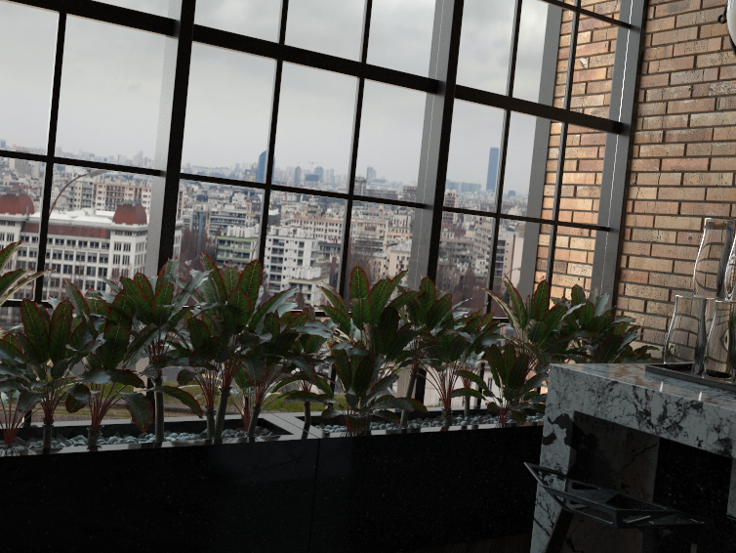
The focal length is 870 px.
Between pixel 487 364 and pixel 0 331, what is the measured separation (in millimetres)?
1982

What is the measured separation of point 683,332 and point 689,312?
0.18 feet

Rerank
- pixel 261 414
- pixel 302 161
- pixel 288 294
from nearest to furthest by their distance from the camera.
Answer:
pixel 288 294 → pixel 261 414 → pixel 302 161

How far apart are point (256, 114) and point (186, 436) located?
127 centimetres

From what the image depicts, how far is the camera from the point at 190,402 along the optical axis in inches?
108

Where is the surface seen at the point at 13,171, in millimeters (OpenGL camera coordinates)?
(-1205, 357, -2970)

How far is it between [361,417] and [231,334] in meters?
0.56

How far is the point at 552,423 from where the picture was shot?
7.30 feet

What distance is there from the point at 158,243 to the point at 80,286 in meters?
0.31

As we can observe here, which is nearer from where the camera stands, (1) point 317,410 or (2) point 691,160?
(1) point 317,410

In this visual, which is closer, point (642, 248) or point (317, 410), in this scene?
point (317, 410)

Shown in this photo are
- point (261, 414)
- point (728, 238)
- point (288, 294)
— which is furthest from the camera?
point (261, 414)

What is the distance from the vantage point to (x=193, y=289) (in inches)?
117

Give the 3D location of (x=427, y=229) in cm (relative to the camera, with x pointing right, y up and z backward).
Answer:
(27, 21, -387)

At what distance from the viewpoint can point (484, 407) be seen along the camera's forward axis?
12.8 ft

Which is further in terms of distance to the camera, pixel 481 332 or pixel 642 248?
pixel 642 248

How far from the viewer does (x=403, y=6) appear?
3.75m

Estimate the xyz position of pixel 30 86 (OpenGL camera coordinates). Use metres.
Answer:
(-1.15, 0.65, -2.97)

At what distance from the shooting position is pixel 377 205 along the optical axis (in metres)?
3.77

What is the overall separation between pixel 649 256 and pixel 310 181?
6.17 ft

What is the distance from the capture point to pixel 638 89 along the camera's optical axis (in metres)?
4.48

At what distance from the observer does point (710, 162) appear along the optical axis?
162 inches

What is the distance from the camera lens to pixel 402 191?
3837mm
